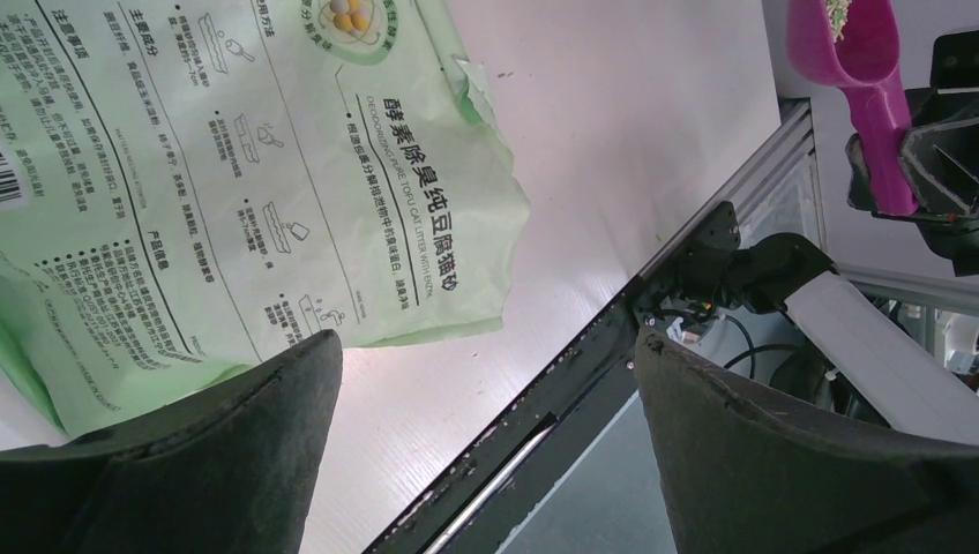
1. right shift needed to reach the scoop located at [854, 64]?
yep
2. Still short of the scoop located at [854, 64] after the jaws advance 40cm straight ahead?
nope
